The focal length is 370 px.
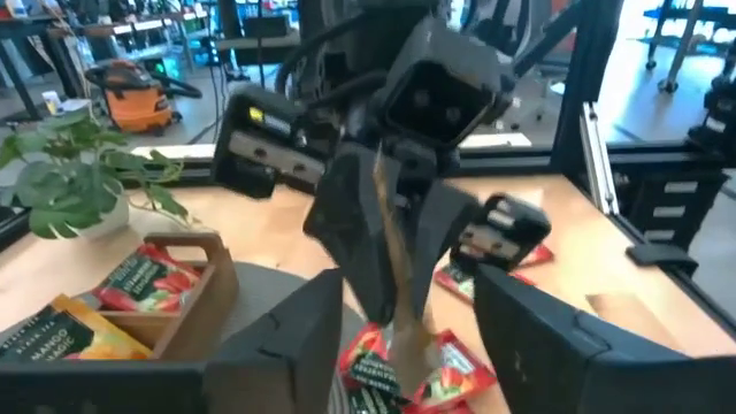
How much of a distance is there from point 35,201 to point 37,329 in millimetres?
184

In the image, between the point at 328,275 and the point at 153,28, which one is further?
the point at 153,28

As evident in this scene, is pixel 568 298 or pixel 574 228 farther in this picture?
pixel 574 228

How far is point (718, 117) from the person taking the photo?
0.531m

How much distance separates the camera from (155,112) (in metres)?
3.368

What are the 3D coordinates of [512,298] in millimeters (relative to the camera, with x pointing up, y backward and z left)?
(-20, -83, -31)

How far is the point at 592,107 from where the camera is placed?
492 mm

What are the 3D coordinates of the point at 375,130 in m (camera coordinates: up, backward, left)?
(0.042, -0.195, -0.002)

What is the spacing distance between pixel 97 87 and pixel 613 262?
14.542ft

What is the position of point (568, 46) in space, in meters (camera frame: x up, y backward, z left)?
(0.209, -0.470, -0.251)

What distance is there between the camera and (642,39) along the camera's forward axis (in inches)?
162.06

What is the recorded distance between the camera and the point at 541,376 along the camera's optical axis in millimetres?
72

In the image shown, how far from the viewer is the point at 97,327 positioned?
0.258m

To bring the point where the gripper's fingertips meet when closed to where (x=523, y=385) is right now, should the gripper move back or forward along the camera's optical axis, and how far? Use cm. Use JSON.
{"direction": "back", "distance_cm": 3.1}

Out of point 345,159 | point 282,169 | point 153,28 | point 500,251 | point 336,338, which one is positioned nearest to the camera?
point 336,338

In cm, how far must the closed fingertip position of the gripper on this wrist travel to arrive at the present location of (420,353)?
3.6

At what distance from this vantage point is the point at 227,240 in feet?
1.433

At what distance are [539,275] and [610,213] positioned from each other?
169 mm

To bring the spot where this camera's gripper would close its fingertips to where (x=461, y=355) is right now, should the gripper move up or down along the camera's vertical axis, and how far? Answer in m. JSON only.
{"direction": "down", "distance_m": 0.088}

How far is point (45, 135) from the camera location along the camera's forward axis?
40.4 cm

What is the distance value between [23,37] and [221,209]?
4558 millimetres

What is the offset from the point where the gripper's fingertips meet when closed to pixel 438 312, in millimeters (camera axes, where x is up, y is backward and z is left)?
(-71, -220, -50)

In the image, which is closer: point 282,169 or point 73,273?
point 282,169

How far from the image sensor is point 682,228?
0.576 m

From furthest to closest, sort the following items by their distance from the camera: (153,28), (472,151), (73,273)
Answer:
(153,28), (472,151), (73,273)

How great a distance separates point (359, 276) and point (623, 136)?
3060 mm

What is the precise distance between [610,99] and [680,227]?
131.94 inches
